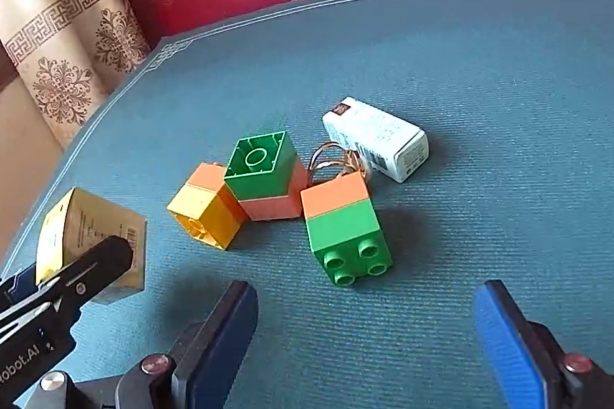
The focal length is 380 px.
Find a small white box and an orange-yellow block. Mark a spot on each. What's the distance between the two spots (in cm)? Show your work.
Small white box: pixel (379, 138), depth ≈ 20.9 cm
Orange-yellow block: pixel (204, 207), depth ≈ 19.6 cm
Gap in the image plane ≈ 10.2 cm
Depth gap = 20.9 - 19.6 = 1.3 cm
Straight-line distance = √(gap in the image plane² + depth gap²) = √(10.2² + 1.3²) = 10.3 cm
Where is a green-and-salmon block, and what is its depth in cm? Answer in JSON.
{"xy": [264, 174], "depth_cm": 18.7}
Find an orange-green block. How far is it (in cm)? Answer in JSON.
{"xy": [347, 234], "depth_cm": 16.2}
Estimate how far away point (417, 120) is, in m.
0.248
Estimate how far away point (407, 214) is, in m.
0.199
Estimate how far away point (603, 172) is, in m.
0.182
